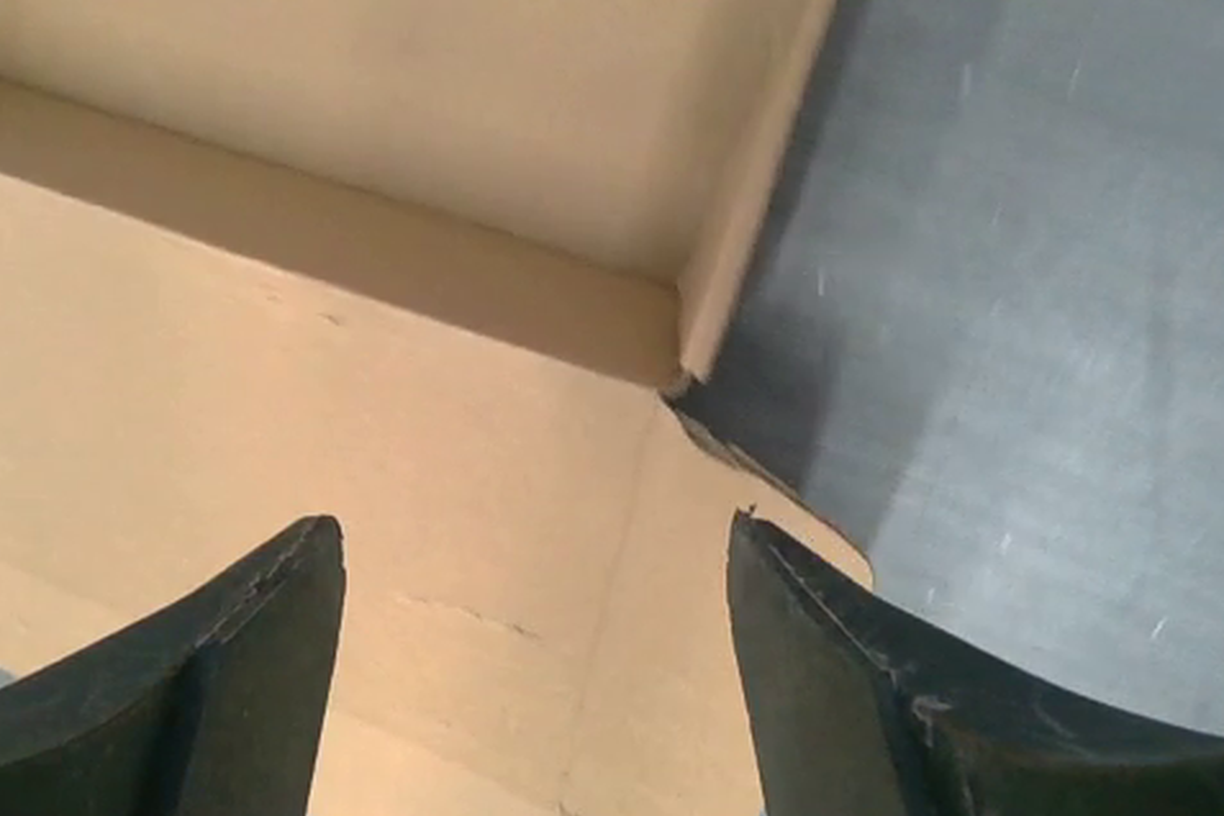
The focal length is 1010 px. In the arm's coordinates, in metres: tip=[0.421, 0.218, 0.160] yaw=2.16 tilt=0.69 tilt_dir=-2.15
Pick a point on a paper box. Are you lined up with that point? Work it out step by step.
Paper box: at (278, 152)
Where the gripper would land if lowered straight down: (647, 399)
Gap right in the image ~ -0.125 m
Gap up in the image ~ 0.054 m
Image right, in the arm's axes = (cos(yaw), sin(yaw)) = (cos(2.16), sin(2.16)) = (-0.556, 0.831)
Image up, in the arm's axes = (-sin(yaw), cos(yaw)) = (-0.831, -0.556)
Move = gap right * image right + gap up * image up = -0.125 * (-0.556, 0.831) + 0.054 * (-0.831, -0.556) = (0.025, -0.134) m
New position = tip + move = (0.421, 0.218) + (0.025, -0.134) = (0.446, 0.084) m
Length of the move = sqrt(0.025**2 + (-0.134)**2) = 0.136 m
Lined up (within 0.02 m)? 0.136 >= 0.02, so no
